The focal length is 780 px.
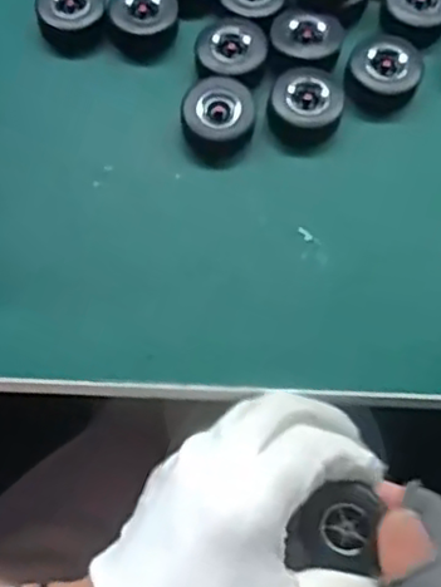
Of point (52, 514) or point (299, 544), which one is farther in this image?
point (52, 514)

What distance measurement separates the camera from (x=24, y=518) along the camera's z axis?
1.649ft

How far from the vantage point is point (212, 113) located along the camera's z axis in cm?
39.8

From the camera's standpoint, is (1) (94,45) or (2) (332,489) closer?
(2) (332,489)

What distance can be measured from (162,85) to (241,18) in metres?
0.054

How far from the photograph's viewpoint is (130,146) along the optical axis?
1.324 feet

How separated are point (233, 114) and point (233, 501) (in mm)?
193

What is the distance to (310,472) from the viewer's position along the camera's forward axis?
0.316 m

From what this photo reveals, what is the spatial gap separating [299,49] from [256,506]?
23.7 cm

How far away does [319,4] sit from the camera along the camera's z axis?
0.435m

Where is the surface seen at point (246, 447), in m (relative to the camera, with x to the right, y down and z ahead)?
(0.010, 0.063, 0.323)

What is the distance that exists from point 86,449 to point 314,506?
0.748ft

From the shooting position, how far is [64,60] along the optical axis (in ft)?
1.400

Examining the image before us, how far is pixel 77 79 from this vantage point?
42.3 centimetres

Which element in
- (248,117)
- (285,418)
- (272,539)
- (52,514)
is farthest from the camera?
(52,514)

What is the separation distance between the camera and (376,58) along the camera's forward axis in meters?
0.408

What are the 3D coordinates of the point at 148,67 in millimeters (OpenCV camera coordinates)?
(-39, -122, 421)

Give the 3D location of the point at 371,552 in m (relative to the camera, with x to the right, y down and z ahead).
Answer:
(0.062, 0.108, 0.331)

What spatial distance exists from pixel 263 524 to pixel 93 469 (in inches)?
8.98

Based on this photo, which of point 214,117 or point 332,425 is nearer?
point 332,425

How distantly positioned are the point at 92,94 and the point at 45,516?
268mm

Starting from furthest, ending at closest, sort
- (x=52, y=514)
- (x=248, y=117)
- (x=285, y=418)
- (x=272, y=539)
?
(x=52, y=514)
(x=248, y=117)
(x=285, y=418)
(x=272, y=539)

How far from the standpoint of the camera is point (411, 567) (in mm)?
319
